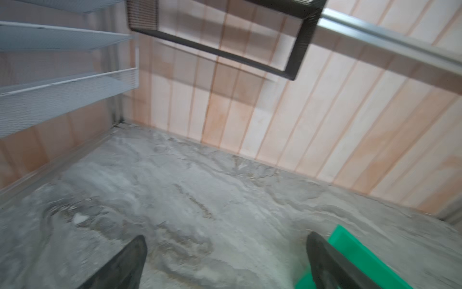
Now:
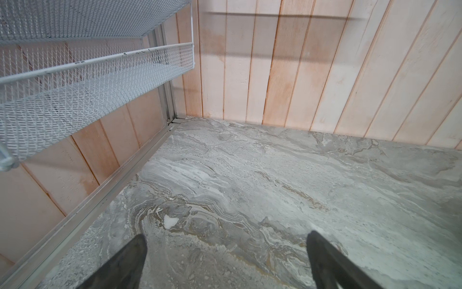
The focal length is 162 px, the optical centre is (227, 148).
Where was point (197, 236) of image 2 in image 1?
[100, 232]
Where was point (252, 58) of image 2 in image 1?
[194, 87]
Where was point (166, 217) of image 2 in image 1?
[77, 214]
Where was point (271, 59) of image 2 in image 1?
[210, 92]
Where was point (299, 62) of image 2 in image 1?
[230, 100]
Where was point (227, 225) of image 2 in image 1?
[129, 225]
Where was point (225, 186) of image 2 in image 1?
[141, 193]
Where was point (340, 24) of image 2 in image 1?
[259, 81]
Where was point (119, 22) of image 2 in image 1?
[62, 43]
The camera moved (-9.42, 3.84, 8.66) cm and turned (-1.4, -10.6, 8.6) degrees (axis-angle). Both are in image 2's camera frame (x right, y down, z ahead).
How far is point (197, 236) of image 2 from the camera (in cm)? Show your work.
In image 1: (100, 232)
Lens distortion: small, but non-square pixels can throw off triangulation
Depth by eye ≈ 20.7 cm
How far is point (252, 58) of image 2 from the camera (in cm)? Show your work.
In image 1: (194, 87)
Lens distortion: small, but non-square pixels can throw off triangulation
Depth by eye ≈ 39.6 cm
